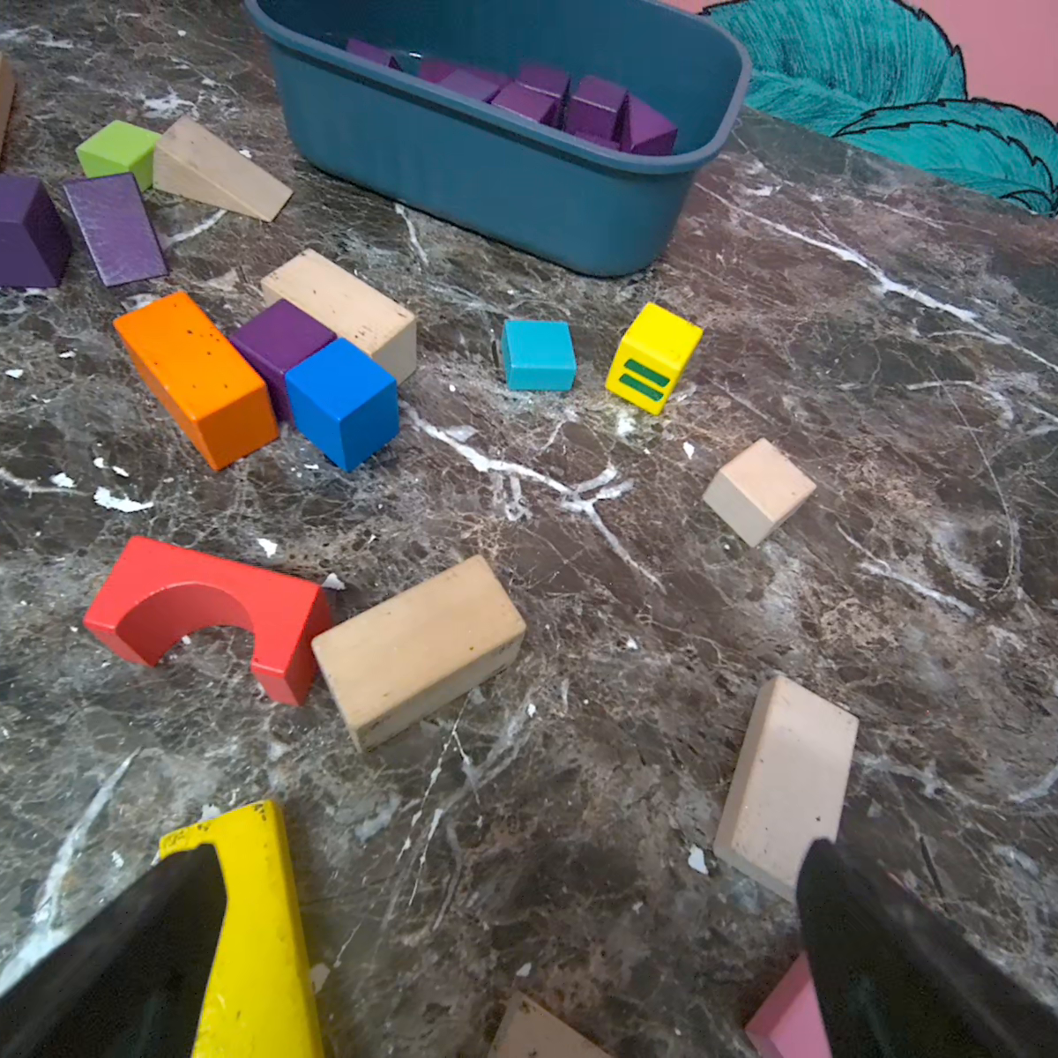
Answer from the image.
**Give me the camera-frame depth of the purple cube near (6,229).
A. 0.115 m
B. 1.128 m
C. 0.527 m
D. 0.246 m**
D

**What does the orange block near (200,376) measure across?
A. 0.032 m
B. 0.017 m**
A

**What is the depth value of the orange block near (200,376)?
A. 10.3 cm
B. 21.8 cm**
B

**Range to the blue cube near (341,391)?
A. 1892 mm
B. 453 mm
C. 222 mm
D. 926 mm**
C

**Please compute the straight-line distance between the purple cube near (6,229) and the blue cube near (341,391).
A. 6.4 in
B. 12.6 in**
A

